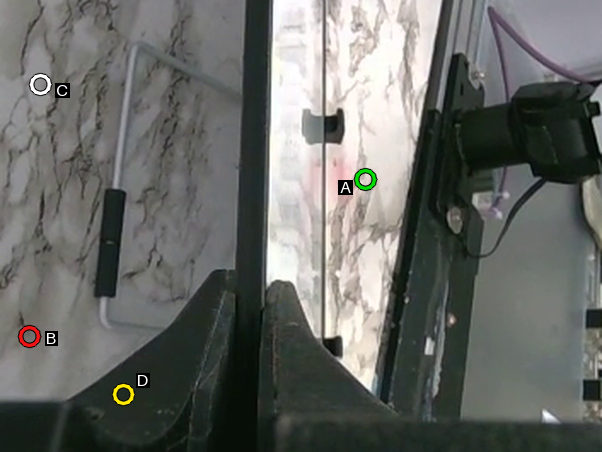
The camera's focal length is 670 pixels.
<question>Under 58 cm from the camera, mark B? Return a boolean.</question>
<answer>true</answer>
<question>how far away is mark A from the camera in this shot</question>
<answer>53.8 cm</answer>
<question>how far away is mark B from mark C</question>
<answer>11.5 cm</answer>
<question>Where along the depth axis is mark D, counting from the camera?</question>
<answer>8.5 cm</answer>
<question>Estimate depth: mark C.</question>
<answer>30.3 cm</answer>
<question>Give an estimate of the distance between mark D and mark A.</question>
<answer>46.2 cm</answer>
